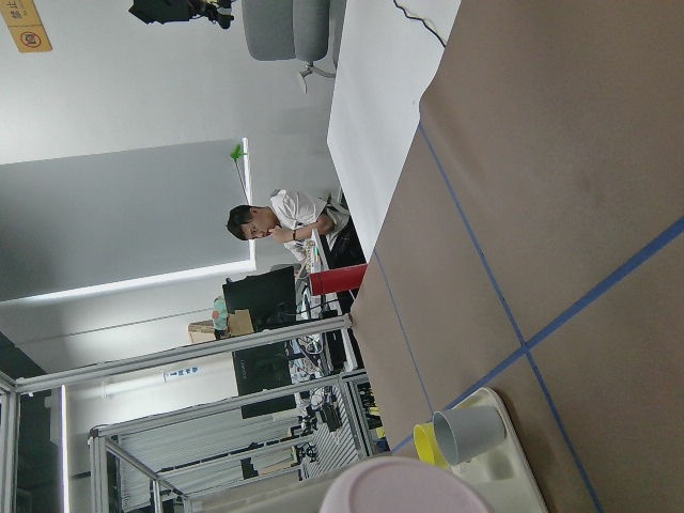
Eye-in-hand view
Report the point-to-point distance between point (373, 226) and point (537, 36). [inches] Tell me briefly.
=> roughly 38.4 inches
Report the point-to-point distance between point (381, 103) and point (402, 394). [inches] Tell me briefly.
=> roughly 28.2 inches
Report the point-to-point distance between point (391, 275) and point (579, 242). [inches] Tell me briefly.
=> roughly 23.0 inches
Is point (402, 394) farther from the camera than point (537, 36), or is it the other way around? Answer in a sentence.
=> Point (402, 394) is further.
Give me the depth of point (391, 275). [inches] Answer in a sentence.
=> That's 42.1 inches.
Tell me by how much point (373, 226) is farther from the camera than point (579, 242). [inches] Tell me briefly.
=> Around 38.0 inches deeper.
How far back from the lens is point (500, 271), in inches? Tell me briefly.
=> 25.7 inches, roughly.
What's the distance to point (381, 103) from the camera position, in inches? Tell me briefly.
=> Around 49.0 inches.
